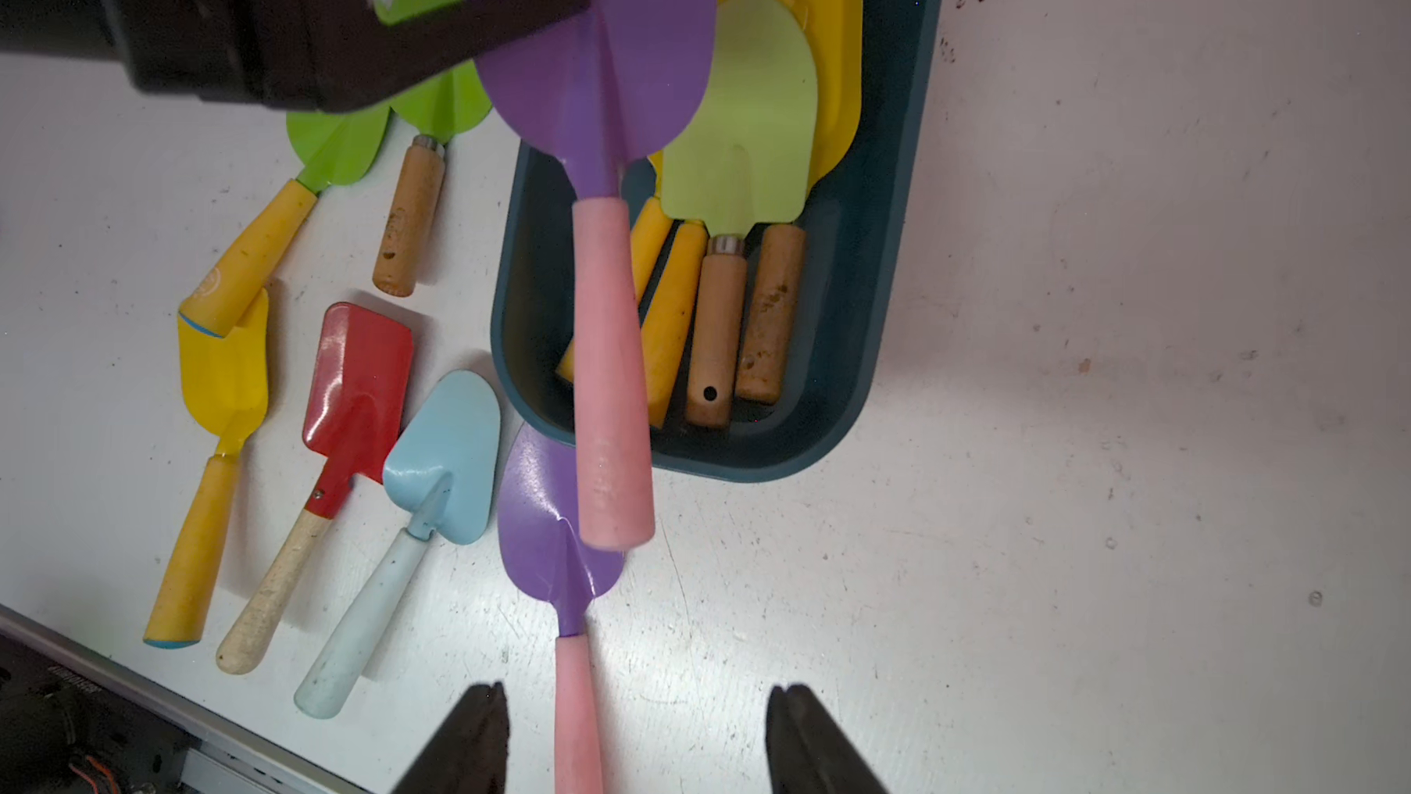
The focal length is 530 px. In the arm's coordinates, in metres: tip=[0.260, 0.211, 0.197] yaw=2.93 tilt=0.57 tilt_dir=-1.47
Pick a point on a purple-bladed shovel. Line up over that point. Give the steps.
Purple-bladed shovel: pixel (598, 84)
Where the gripper would land: (720, 549)
Error right in the image ~ -0.027 m
Error up in the image ~ 0.150 m
Image right, in the arm's axes = (cos(yaw), sin(yaw)) = (cos(2.93), sin(2.93)) = (-0.978, 0.210)
Image up, in the arm's axes = (-sin(yaw), cos(yaw)) = (-0.210, -0.978)
Move = error right * image right + error up * image up = -0.027 * (-0.978, 0.210) + 0.150 * (-0.210, -0.978) = (-0.005, -0.152) m
Target = tip + move = (0.260, 0.211) + (-0.005, -0.152) = (0.255, 0.059) m
Length of the move = sqrt((-0.005)**2 + (-0.152)**2) = 0.152 m
Lined up to begin with (within 0.02 m)? 0.152 >= 0.02, so no
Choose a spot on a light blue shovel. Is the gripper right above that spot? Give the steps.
Light blue shovel: pixel (441, 463)
Where the gripper would land: (720, 549)
Error right in the image ~ -0.159 m
Error up in the image ~ 0.041 m
Image right, in the arm's axes = (cos(yaw), sin(yaw)) = (cos(2.93), sin(2.93)) = (-0.978, 0.210)
Image up, in the arm's axes = (-sin(yaw), cos(yaw)) = (-0.210, -0.978)
Move = error right * image right + error up * image up = -0.159 * (-0.978, 0.210) + 0.041 * (-0.210, -0.978) = (0.147, -0.073) m
Target = tip + move = (0.260, 0.211) + (0.147, -0.073) = (0.407, 0.138) m
Length of the move = sqrt(0.147**2 + (-0.073)**2) = 0.164 m
Lined up (within 0.02 m)? 0.164 >= 0.02, so no
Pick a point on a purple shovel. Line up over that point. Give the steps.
Purple shovel: pixel (561, 573)
Where the gripper would land: (720, 549)
Error right in the image ~ -0.088 m
Error up in the image ~ -0.015 m
Image right, in the arm's axes = (cos(yaw), sin(yaw)) = (cos(2.93), sin(2.93)) = (-0.978, 0.210)
Image up, in the arm's axes = (-sin(yaw), cos(yaw)) = (-0.210, -0.978)
Move = error right * image right + error up * image up = -0.088 * (-0.978, 0.210) + (-0.015) * (-0.210, -0.978) = (0.089, -0.004) m
Target = tip + move = (0.260, 0.211) + (0.089, -0.004) = (0.349, 0.207) m
Length of the move = sqrt(0.089**2 + (-0.004)**2) = 0.089 m
Lined up to begin with (within 0.02 m)? 0.089 >= 0.02, so no
